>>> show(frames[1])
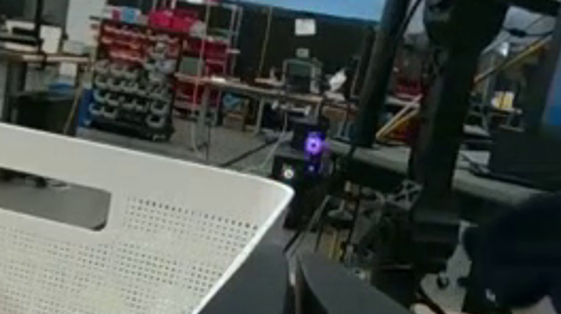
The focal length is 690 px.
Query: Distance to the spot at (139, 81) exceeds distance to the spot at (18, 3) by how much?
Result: 0.94 meters
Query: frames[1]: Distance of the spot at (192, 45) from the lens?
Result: 5.04 meters
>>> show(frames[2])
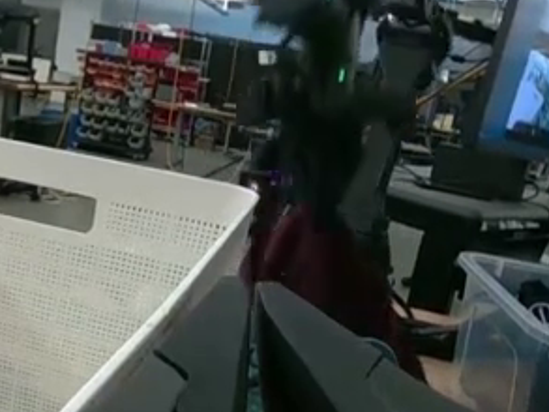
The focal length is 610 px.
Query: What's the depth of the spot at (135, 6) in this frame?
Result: 5.03 meters
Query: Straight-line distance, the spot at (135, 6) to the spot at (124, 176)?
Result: 5.05 meters
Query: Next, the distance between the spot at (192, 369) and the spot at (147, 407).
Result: 0.01 meters
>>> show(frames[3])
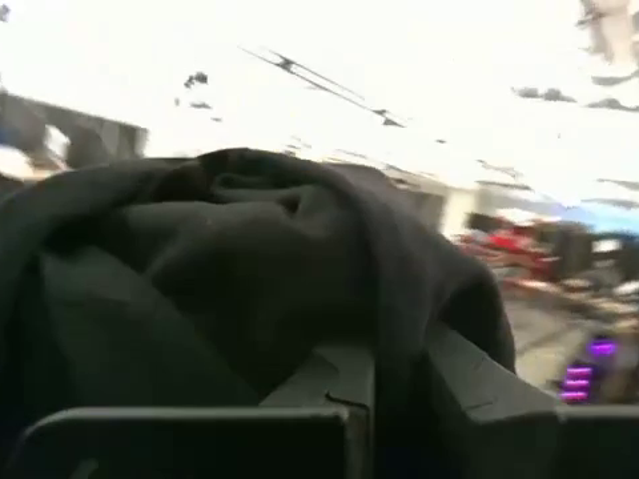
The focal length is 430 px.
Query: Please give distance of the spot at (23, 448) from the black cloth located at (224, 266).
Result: 0.07 meters
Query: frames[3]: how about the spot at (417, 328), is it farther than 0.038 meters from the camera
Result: Yes
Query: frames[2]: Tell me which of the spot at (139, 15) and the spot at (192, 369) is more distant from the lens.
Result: The spot at (139, 15)
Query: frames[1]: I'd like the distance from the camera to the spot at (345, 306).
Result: 0.09 meters
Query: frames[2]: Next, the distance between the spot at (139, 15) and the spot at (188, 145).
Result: 1.21 meters
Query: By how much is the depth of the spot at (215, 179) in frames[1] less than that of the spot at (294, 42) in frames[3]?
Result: 3.33 meters
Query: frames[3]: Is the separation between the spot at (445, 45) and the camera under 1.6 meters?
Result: No
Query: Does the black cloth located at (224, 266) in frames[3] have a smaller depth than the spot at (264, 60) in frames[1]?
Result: Yes
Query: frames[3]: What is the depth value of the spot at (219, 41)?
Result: 3.66 meters
